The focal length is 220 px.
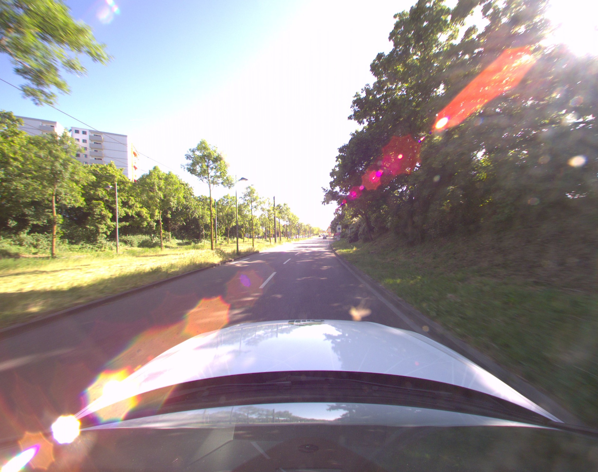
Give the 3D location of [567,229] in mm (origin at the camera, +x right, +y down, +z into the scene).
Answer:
(6946, -137, 5876)

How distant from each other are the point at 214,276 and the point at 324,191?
1817 centimetres

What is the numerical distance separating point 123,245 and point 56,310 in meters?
35.5

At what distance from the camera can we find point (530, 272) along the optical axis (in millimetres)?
4879

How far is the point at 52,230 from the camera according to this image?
24701 millimetres

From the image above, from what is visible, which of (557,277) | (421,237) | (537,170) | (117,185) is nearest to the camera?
(557,277)

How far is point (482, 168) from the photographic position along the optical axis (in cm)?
971

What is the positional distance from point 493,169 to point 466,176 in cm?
205

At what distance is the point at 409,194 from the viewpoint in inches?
487

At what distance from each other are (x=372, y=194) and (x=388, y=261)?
13.8 ft

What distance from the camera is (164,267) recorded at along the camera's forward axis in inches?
351

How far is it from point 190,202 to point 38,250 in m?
21.8

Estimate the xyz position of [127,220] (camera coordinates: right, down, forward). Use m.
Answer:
(-26.60, -2.08, 33.86)

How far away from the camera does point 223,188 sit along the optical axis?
15618 mm

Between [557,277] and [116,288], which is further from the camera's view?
[116,288]

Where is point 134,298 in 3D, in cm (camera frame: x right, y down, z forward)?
(-436, 164, 578)

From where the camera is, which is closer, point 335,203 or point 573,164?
point 573,164

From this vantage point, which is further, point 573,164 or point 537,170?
point 537,170

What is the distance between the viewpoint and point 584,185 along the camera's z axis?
16.4ft

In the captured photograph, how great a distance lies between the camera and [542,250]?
5527 mm

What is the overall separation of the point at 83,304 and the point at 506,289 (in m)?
8.58

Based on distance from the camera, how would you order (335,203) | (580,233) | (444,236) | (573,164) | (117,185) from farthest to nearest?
1. (117,185)
2. (335,203)
3. (444,236)
4. (573,164)
5. (580,233)

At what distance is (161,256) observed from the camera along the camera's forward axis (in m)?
18.7
